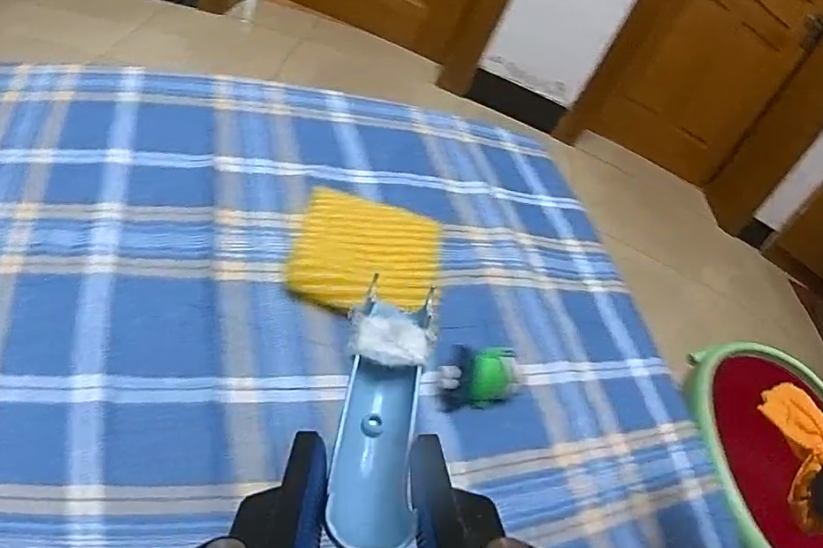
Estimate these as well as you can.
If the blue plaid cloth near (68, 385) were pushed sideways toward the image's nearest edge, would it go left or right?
left
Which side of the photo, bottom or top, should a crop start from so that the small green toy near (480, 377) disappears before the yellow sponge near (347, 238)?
bottom
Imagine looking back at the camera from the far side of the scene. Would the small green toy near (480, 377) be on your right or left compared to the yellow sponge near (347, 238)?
left
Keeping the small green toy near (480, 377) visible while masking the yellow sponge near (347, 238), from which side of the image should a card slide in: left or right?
left
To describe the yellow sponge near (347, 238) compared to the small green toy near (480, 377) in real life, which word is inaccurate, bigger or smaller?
smaller
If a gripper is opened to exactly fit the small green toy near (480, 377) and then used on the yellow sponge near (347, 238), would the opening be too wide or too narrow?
too narrow
